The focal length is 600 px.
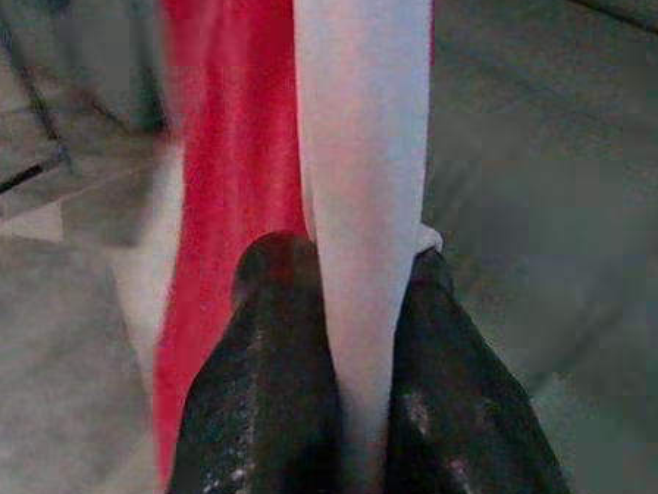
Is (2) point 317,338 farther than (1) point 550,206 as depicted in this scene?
No

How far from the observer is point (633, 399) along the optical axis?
44.4 cm

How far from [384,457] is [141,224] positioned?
85.8 cm

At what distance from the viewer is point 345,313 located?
0.206ft

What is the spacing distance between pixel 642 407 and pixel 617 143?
0.711ft

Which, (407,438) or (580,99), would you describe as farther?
(580,99)

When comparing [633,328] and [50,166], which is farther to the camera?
[50,166]

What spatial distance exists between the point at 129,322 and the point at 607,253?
0.594 m

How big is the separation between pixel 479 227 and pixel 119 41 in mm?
543

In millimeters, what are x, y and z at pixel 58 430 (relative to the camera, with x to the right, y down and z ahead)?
(-323, 218, 690)

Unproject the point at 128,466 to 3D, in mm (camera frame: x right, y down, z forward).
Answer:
(-231, 252, 672)

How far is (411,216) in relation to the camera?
64 mm

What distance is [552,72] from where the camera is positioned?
57.0cm

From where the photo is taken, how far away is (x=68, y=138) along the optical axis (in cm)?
95.3

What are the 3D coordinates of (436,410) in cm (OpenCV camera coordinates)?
(1.0, 1.6, 5.8)

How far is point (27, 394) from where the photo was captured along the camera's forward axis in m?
0.713

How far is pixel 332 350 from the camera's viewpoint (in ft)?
0.208

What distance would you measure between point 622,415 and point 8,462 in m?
0.633

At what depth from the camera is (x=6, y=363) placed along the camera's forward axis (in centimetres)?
73.4

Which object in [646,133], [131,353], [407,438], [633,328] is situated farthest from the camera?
[131,353]

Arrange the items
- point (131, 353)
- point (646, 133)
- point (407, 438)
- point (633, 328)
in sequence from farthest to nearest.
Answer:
point (131, 353), point (646, 133), point (633, 328), point (407, 438)

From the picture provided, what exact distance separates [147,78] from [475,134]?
46.4cm

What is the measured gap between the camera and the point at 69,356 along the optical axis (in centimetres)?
75.0
